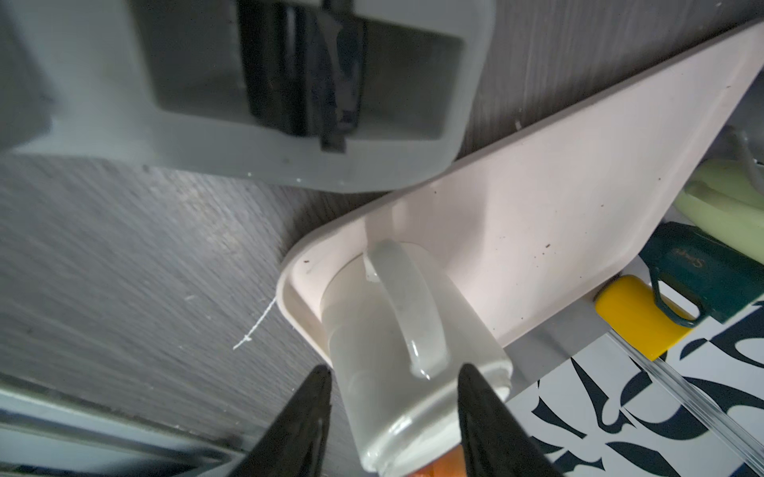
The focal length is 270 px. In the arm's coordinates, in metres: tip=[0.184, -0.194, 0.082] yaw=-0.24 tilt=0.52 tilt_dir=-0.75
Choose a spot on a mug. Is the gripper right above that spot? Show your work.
Mug: pixel (384, 364)
Spot straight below the gripper: (333, 254)
Offset right in the picture ≈ 0.003 m
Offset up in the picture ≈ -0.012 m
Picture right, in the arm's axes = (cos(yaw), sin(yaw)) = (cos(-0.24), sin(-0.24)) = (0.971, -0.238)
Picture up, in the arm's axes = (-sin(yaw), cos(yaw)) = (0.238, 0.971)
Move = offset right * picture right + offset up * picture up = 0.003 * (0.971, -0.238) + (-0.012) * (0.238, 0.971) = (0.000, -0.012) m
New position = tip + move = (0.184, -0.194) + (0.000, -0.012) = (0.184, -0.206) m
Distance to move = sqrt(0.000^2 + (-0.012)^2) = 0.012 m
Lined up (within 0.02 m)? 0.012 < 0.02, so yes
